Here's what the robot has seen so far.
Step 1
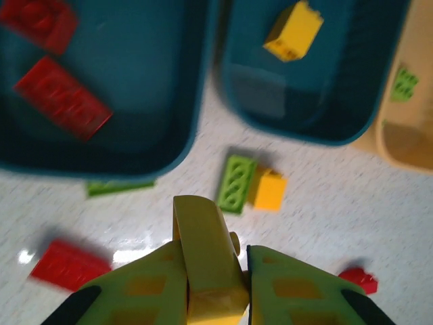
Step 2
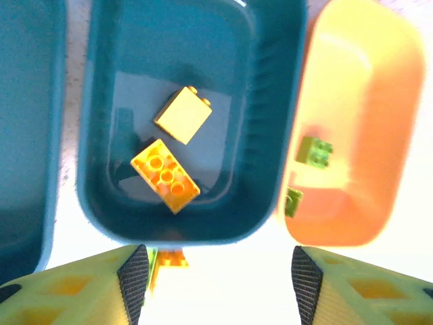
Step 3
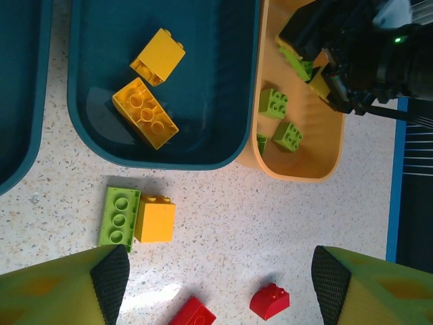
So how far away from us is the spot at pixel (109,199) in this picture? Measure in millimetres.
251
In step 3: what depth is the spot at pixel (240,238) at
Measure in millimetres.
351
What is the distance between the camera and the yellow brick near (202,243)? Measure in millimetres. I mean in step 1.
72
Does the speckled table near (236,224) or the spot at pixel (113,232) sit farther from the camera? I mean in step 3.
speckled table near (236,224)
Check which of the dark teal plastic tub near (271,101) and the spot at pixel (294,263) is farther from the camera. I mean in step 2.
dark teal plastic tub near (271,101)
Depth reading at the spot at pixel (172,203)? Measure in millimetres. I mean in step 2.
243
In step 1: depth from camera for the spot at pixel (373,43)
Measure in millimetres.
258
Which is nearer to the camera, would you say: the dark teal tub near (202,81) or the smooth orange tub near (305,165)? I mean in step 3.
dark teal tub
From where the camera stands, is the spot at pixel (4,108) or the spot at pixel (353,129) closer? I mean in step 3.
spot at pixel (4,108)
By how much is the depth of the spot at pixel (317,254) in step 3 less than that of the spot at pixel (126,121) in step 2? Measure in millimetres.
149
